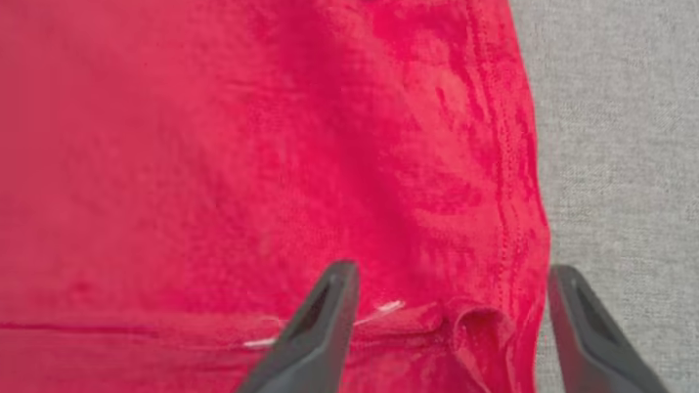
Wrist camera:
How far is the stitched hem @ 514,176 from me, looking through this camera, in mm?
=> 174 mm
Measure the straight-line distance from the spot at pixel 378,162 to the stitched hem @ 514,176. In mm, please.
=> 51 mm
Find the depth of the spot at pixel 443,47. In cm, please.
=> 20.3 cm
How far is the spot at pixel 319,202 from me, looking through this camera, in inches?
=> 7.4 in
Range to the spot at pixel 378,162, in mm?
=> 180 mm
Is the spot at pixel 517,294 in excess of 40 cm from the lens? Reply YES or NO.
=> NO
